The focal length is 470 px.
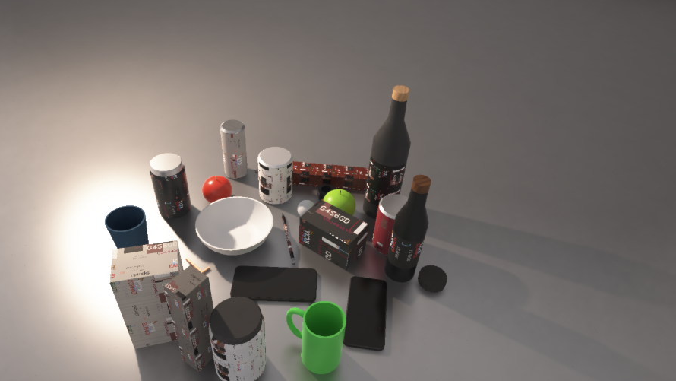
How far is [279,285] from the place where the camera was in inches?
33.94

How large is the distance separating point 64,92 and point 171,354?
93.8 cm

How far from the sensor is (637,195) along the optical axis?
116.6cm

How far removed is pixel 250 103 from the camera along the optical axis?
135.6 centimetres

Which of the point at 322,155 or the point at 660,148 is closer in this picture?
the point at 322,155

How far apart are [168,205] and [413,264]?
50.5 cm

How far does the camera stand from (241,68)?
152.0 centimetres

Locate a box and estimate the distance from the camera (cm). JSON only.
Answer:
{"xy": [330, 176], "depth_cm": 107.4}

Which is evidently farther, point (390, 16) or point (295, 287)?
point (390, 16)

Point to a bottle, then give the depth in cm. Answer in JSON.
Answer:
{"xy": [388, 154], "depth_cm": 91.2}

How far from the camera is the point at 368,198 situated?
39.73 inches

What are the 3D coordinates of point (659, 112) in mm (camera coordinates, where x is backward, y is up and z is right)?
(-1510, 251, 1044)

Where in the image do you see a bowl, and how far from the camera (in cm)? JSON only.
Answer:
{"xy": [234, 225], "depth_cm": 97.4}

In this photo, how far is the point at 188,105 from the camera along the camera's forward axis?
4.342 ft

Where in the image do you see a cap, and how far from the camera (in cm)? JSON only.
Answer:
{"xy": [432, 278], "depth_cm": 89.2}

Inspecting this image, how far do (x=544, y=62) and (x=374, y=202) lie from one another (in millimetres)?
1135

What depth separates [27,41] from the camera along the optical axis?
5.069ft

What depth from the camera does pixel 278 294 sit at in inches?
33.32

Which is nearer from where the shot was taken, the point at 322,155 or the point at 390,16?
the point at 322,155

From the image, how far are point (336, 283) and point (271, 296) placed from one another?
0.127 meters

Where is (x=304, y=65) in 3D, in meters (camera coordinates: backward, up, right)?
(-1.572, 0.423, -0.112)
